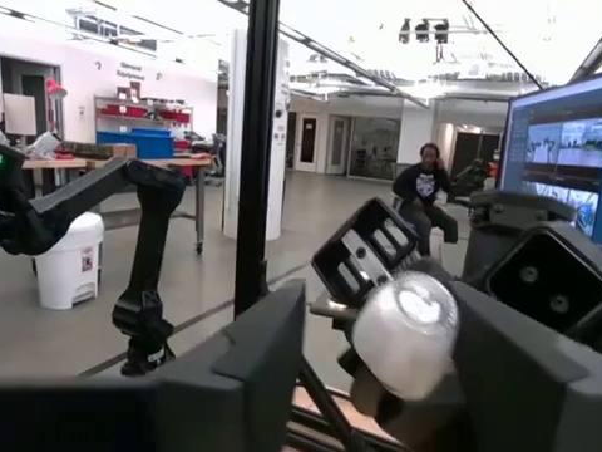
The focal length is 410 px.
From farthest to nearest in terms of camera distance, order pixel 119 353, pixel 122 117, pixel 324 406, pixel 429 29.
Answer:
1. pixel 122 117
2. pixel 429 29
3. pixel 119 353
4. pixel 324 406

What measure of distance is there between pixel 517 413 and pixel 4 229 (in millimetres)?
764

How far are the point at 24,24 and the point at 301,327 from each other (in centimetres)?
647.1

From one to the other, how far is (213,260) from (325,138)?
8.595 ft

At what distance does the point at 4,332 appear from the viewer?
2.568 meters

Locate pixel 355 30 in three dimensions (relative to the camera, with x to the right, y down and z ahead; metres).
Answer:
(0.626, -2.222, 4.584)

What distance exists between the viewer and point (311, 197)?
5819 mm

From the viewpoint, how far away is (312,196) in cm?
584.9

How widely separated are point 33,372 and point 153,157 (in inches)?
76.59

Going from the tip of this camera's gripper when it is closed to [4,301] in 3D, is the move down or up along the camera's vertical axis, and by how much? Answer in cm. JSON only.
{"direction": "down", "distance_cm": 50.3}

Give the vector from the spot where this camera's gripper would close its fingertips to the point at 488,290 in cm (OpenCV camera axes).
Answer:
(7.3, 1.3, 8.7)

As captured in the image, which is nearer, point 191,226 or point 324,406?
point 324,406

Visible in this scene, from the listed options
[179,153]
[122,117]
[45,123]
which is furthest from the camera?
[122,117]

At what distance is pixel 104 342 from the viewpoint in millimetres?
2526

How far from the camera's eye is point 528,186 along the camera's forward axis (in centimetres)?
109.5

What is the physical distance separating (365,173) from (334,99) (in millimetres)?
1131

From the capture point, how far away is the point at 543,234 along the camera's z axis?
18.0cm

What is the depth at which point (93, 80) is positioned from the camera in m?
5.453

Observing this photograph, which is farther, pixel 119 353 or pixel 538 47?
pixel 538 47

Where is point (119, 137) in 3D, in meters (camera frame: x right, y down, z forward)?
(-1.493, -0.733, 3.500)

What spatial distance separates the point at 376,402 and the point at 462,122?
19.350 feet

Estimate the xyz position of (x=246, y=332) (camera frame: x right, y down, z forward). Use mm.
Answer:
(-10, 19, 75)

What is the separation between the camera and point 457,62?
502.4 centimetres

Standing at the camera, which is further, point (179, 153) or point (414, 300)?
point (179, 153)

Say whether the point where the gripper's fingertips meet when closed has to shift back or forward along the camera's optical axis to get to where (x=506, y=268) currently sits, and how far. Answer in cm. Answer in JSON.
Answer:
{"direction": "forward", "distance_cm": 8.2}

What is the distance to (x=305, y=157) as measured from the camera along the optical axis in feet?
19.438

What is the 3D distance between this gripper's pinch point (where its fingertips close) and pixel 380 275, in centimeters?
10.6
